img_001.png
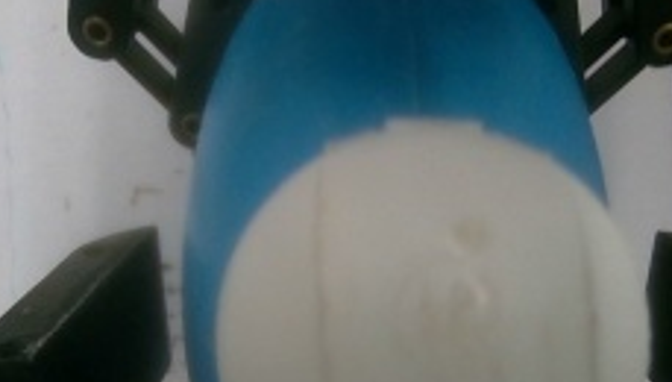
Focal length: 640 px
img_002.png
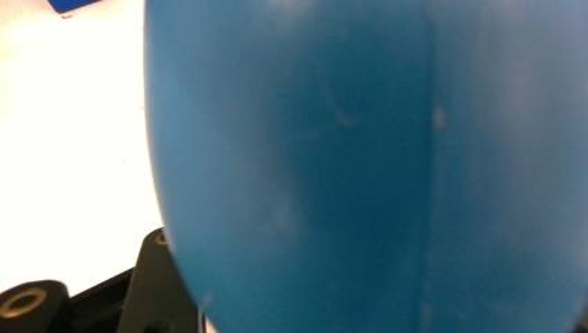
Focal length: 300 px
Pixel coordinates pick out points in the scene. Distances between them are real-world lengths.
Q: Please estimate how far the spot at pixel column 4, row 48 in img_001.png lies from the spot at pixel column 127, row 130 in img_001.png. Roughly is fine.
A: roughly 7 cm
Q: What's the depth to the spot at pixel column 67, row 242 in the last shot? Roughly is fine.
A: roughly 18 cm
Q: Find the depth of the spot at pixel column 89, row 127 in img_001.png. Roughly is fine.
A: roughly 28 cm
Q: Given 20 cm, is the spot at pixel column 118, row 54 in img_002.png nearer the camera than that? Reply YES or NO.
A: NO
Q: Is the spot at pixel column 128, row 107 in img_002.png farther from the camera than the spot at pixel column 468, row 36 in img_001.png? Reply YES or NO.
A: YES
